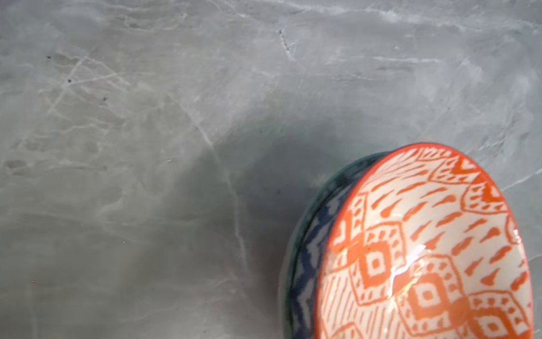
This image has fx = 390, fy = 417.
Input: Check whether the distance from the camera to the point at 273,265 exceeds 30 centimetres. Return a boolean.
Output: false
Input: Now determine: the point at 214,11 or the point at 52,208, which is farther from the camera?
Output: the point at 214,11
Input: Which has the larger distance to the camera, the point at 518,322 or the point at 358,124?
Output: the point at 358,124
Input: Could you estimate how far the point at 63,101 is from the camera? Use cm. Roughly is fine. Spell it out.
Output: eighteen centimetres
Input: need distance the point at 514,266 to the point at 214,11
Use cm. Roughly is fine. Spell it out.
Output: nineteen centimetres
Input: Depth reading at the point at 514,266? Use cm. Roughly is fine. Spell it out.
Output: eighteen centimetres
Input: Please give distance of the point at 63,101 from the point at 518,322. Use cm. Roughly is fine. Spell it out.
Output: twenty-three centimetres
Input: What is the distance between the point at 358,124 and the point at 273,265, measured point to point? Use cm. Roughly is fine. Spell it out.
Output: nine centimetres
